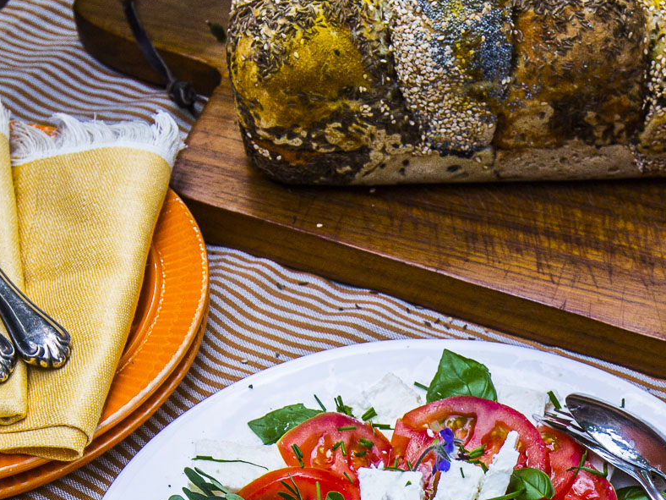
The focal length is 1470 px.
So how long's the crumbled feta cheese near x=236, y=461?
About 1.5 inches, I think.

